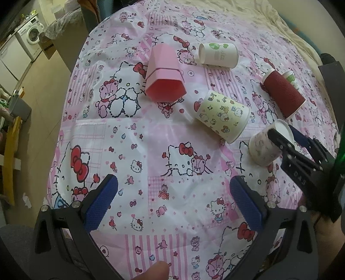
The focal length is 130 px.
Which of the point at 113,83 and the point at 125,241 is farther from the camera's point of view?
the point at 113,83

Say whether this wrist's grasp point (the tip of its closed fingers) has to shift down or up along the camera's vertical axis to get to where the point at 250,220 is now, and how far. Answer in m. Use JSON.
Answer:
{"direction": "down", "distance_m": 0.020}

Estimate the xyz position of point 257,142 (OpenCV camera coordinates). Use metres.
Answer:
(0.148, 0.008, 0.200)

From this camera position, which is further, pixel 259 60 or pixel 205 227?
pixel 259 60

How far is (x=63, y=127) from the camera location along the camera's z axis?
0.685 ft

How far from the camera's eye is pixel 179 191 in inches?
7.00

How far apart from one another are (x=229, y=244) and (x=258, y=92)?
13.71 inches

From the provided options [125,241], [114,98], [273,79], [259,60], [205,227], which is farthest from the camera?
[259,60]

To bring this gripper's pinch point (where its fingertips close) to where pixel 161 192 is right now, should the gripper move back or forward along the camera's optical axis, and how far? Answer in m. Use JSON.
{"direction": "forward", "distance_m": 0.043}

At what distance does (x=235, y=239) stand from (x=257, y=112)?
0.864 ft

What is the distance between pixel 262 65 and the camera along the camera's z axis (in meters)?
0.32

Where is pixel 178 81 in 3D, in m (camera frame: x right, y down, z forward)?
(0.009, -0.086, 0.188)

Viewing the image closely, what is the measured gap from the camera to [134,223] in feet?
0.47

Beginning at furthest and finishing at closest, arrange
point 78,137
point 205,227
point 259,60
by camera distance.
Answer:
point 259,60
point 78,137
point 205,227

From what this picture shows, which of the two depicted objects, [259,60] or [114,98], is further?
[259,60]

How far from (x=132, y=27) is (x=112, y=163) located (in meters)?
0.38

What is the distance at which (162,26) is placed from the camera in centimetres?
31.9

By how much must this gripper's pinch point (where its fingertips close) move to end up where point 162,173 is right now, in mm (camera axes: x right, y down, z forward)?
(-16, 16, 54)

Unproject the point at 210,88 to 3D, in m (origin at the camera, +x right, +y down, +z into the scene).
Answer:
(0.077, -0.104, 0.256)

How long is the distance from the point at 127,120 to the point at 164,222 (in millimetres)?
162

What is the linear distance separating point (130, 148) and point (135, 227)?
0.11 meters

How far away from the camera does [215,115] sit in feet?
0.59

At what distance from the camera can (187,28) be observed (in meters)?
0.33

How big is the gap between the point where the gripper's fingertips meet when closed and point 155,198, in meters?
0.07

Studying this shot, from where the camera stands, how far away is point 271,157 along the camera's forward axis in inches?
7.16

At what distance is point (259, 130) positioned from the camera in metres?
0.24

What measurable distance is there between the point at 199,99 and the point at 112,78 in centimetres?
17.8
